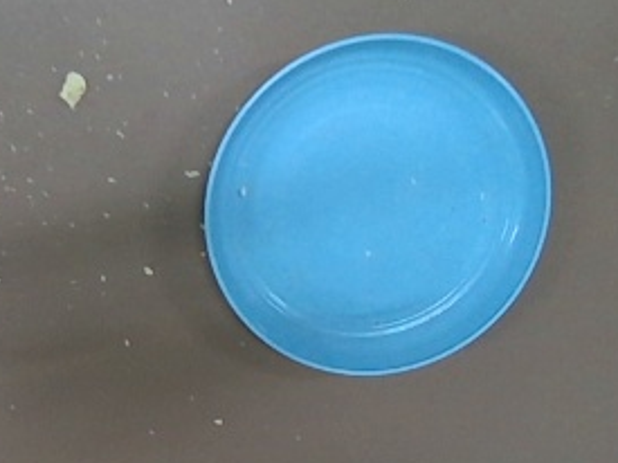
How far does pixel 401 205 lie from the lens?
53.3 cm

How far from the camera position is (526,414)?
0.584 meters

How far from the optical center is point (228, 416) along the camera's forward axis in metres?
0.552

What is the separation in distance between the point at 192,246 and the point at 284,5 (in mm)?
147

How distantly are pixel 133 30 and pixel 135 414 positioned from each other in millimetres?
236

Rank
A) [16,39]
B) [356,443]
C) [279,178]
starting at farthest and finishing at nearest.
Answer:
1. [356,443]
2. [279,178]
3. [16,39]

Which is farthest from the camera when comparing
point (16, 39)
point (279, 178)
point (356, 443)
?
point (356, 443)

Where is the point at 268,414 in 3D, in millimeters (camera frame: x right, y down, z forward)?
(-26, 117, 556)

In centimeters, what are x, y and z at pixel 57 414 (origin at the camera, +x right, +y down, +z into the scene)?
(-15.9, 11.6, 53.2)

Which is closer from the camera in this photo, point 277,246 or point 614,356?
point 277,246

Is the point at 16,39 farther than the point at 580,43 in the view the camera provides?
No

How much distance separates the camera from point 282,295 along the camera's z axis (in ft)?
1.741

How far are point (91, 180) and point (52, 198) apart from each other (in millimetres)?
25

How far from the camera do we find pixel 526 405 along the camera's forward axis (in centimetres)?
58.3

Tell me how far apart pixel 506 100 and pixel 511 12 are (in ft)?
0.165

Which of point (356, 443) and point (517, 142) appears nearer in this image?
point (517, 142)

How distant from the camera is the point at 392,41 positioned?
49.4cm

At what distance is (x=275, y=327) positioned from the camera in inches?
20.68

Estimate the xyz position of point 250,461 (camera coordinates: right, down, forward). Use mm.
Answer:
(-38, 150, 561)

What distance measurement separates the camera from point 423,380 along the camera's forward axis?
56.7cm

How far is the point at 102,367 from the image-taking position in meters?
0.530

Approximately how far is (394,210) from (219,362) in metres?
0.141

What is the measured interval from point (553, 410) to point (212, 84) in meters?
0.302
